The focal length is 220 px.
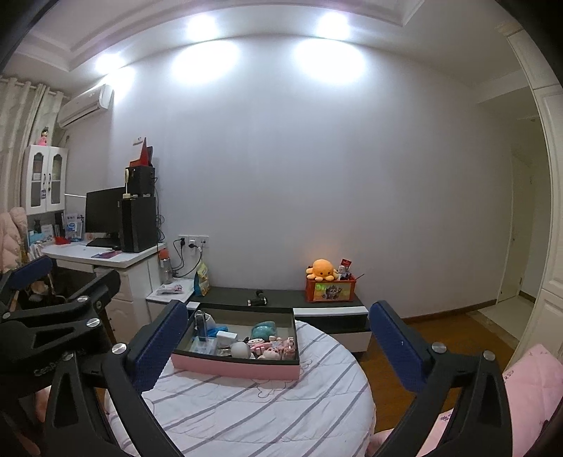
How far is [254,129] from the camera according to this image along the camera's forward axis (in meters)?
1.404

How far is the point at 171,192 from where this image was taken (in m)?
1.477

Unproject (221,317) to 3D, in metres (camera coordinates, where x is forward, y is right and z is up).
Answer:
(0.603, -0.166, -0.229)

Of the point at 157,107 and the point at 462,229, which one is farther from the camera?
the point at 462,229

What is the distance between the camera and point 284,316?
23.81 inches

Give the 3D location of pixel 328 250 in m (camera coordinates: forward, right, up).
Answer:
(1.565, 0.375, -0.069)

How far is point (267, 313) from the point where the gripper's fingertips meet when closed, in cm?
50.8

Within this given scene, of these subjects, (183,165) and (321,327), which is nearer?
(321,327)

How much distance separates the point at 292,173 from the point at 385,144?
78.4 cm

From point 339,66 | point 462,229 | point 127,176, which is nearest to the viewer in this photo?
point 127,176

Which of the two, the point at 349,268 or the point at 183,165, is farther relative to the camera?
the point at 349,268

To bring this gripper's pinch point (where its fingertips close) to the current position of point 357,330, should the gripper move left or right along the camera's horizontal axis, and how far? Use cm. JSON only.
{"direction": "right", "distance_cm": 52.0}

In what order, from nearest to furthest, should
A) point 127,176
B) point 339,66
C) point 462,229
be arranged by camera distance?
point 127,176
point 339,66
point 462,229

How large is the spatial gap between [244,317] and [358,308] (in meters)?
0.962

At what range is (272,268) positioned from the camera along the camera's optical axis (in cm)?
158.4

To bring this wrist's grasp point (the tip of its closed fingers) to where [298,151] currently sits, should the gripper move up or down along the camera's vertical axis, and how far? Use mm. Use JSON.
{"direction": "up", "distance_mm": 670}

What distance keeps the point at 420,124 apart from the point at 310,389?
6.676 ft

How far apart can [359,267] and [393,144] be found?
3.351 feet

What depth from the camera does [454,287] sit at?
1635 mm

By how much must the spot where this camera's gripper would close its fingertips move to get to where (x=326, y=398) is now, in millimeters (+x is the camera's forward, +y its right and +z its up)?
(199, 93, -266)

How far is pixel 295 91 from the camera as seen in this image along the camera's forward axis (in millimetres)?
1351

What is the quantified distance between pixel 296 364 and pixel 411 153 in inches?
69.80

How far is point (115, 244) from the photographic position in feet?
4.213

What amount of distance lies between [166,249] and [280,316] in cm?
128.3

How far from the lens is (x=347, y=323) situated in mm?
1278

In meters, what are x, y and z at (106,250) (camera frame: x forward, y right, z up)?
(1.205, -1.227, -0.070)

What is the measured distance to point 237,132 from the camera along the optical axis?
4.617ft
